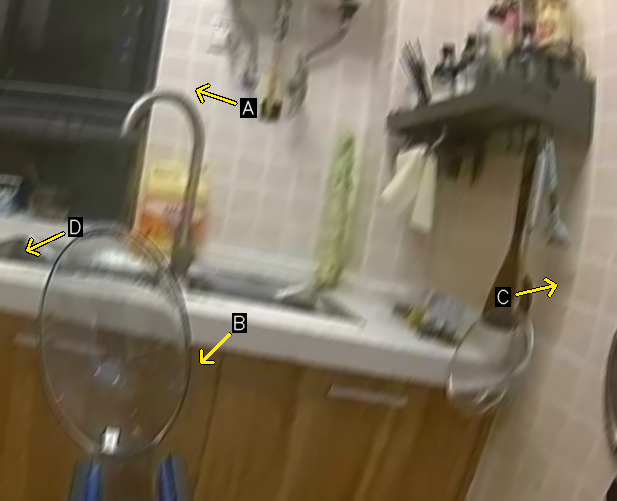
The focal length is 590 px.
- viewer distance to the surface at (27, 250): 1.086 metres.
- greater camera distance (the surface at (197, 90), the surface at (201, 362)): The surface at (197, 90).
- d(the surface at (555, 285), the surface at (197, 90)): 0.951 metres.
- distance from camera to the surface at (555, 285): 0.946 metres.
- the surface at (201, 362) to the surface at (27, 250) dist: 0.482 metres.
